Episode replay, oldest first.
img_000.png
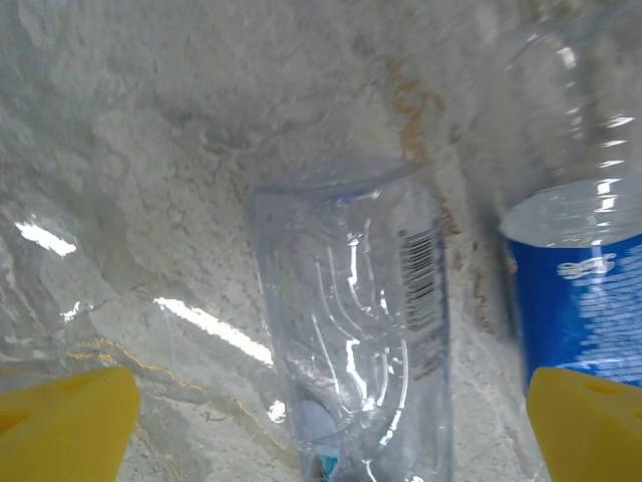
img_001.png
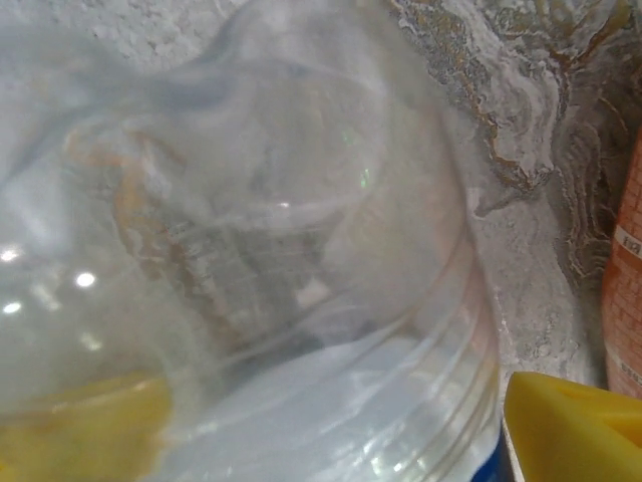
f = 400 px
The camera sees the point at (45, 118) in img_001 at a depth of 2.9 inches.
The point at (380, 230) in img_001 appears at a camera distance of 3.7 inches.
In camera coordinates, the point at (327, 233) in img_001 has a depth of 3.6 inches.
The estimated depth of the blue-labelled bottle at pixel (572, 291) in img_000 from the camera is 4.8 inches.
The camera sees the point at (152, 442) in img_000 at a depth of 5.8 inches.
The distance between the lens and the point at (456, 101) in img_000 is 5.7 inches.
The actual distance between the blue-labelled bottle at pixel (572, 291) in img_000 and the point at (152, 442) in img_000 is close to 6.2 inches.
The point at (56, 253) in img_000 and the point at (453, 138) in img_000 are 5.6 inches apart.
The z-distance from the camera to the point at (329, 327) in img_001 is 3.9 inches.
